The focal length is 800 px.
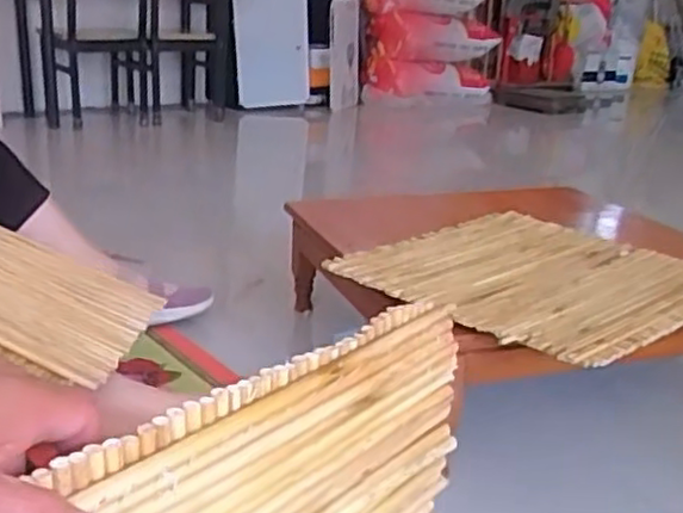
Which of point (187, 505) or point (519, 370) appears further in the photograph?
point (519, 370)

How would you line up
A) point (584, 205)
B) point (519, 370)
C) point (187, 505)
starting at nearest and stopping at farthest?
point (187, 505) < point (519, 370) < point (584, 205)

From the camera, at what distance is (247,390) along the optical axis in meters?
0.363

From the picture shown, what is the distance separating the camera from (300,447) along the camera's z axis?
38.7cm

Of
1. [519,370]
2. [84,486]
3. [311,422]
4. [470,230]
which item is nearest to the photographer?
[84,486]

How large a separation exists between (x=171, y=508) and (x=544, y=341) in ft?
2.354

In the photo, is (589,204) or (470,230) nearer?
(470,230)

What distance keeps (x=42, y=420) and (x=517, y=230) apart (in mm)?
1191

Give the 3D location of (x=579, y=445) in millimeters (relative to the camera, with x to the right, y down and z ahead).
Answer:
(377, 299, 1266)

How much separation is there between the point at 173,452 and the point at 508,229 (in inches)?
44.58

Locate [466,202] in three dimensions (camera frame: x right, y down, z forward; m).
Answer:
(0.263, -0.114, 1.678)

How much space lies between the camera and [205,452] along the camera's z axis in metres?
0.338

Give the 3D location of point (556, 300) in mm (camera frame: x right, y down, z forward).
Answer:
(296, 60, 1104)

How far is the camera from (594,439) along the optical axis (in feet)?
4.198

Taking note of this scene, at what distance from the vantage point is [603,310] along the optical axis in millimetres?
1069

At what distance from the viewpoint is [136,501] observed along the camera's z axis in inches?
12.26

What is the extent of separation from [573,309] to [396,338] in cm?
69.2

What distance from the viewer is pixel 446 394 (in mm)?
503

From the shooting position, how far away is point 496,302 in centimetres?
108.5

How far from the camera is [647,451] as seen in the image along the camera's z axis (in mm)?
1231

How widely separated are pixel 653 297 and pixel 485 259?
0.839 ft

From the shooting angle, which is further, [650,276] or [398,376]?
[650,276]

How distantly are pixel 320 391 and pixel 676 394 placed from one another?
3.933 feet
